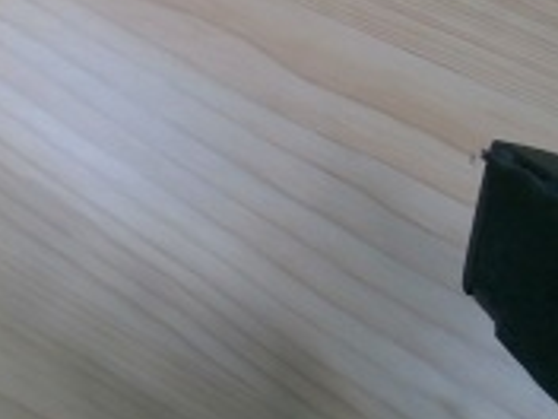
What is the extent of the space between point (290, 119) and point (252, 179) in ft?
0.06

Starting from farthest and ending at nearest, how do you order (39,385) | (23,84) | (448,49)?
1. (448,49)
2. (23,84)
3. (39,385)

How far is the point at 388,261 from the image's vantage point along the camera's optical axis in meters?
0.15

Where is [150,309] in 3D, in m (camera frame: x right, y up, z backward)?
(-0.025, -0.020, -0.136)

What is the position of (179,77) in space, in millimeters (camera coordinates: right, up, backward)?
(-23, 31, -160)

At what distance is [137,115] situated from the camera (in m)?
0.15

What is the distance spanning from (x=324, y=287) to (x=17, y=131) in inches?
2.93

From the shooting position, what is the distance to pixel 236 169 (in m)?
0.15

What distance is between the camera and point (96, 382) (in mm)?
129

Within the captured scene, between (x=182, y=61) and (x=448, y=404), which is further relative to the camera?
(x=182, y=61)

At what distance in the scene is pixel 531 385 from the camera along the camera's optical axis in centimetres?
14.3

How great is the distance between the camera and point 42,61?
156 mm

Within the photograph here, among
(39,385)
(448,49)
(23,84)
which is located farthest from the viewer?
(448,49)

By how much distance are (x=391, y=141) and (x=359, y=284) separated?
0.114ft

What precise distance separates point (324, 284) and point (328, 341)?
0.01 metres

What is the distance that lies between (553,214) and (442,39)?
9.7 cm

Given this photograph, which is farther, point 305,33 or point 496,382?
point 305,33

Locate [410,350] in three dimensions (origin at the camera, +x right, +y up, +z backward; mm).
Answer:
(24, -26, -142)

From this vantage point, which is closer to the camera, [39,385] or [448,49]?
[39,385]

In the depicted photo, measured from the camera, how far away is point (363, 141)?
0.524 feet

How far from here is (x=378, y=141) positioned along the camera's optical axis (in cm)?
16.0

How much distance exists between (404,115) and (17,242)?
90 mm

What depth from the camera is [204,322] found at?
137mm
